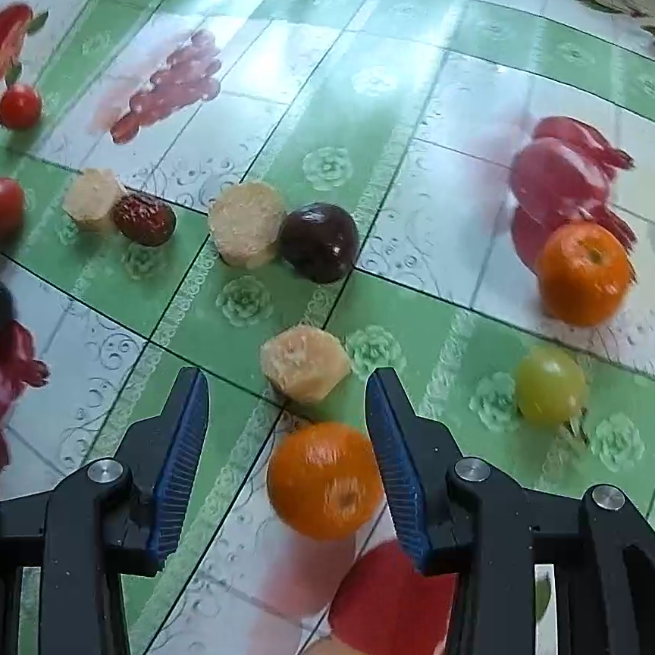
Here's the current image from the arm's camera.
Would you mind estimating how wide the beige fruit chunk at (302,359) is? Reply in plain English.
That'd be about 0.025 meters.
Let me check the distance from the red tomato at (20,106) to the beige fruit chunk at (302,359). Reply in plain English.
My estimate is 0.236 meters.
